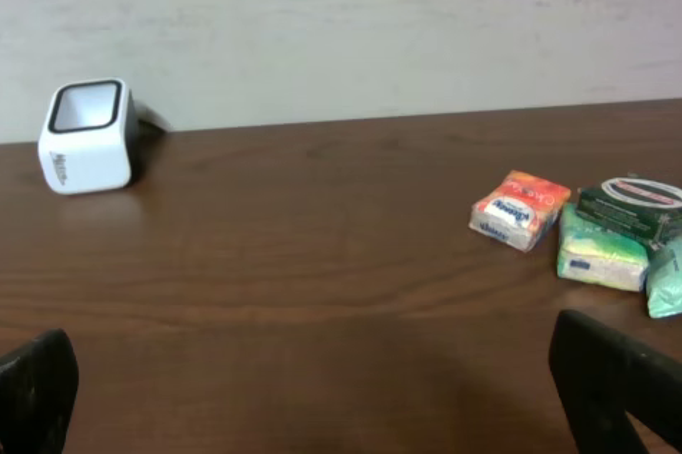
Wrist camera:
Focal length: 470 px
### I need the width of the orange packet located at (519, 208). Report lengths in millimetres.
51 millimetres.

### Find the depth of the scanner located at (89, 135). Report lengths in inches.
17.8 inches.

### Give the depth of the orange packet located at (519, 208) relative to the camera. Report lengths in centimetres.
36.3 centimetres.

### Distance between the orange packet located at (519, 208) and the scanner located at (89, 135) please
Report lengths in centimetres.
39.5 centimetres.

